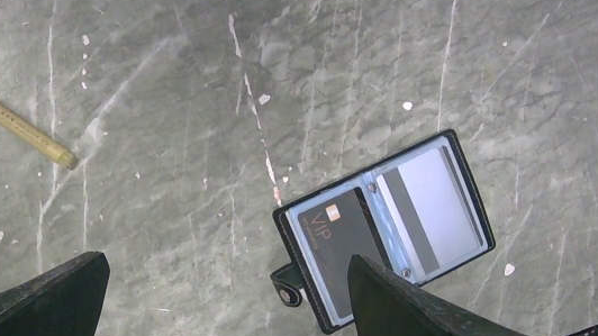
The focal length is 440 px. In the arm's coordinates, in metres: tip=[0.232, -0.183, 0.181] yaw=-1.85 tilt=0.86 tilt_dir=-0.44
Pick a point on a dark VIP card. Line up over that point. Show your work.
Dark VIP card: at (341, 239)
Going straight down, the gripper lands at: (206, 231)
Error right in the picture ≈ 0.098 m
Error up in the picture ≈ -0.006 m
Picture right, in the arm's axes = (cos(yaw), sin(yaw)) = (cos(-1.85), sin(-1.85)) = (-0.276, -0.961)
Picture up, in the arm's axes = (-sin(yaw), cos(yaw)) = (0.961, -0.276)
Move = error right * picture right + error up * picture up = 0.098 * (-0.276, -0.961) + (-0.006) * (0.961, -0.276) = (-0.033, -0.093) m
Target = tip + move = (0.232, -0.183) + (-0.033, -0.093) = (0.199, -0.276) m
Distance to move = sqrt((-0.033)^2 + (-0.093)^2) = 0.099 m
Already lined up (within 0.02 m)? 0.099 >= 0.02, so no
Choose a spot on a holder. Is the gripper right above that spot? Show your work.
Holder: at (441, 203)
Going straight down, the gripper lands at: (206, 231)
Error right in the picture ≈ 0.177 m
Error up in the picture ≈ 0.021 m
Picture right, in the arm's axes = (cos(yaw), sin(yaw)) = (cos(-1.85), sin(-1.85)) = (-0.276, -0.961)
Picture up, in the arm's axes = (-sin(yaw), cos(yaw)) = (0.961, -0.276)
Move = error right * picture right + error up * picture up = 0.177 * (-0.276, -0.961) + 0.021 * (0.961, -0.276) = (-0.029, -0.176) m
Target = tip + move = (0.232, -0.183) + (-0.029, -0.176) = (0.203, -0.359) m
Distance to move = sqrt((-0.029)^2 + (-0.176)^2) = 0.178 m
Lined up (within 0.02 m)? 0.178 >= 0.02, so no
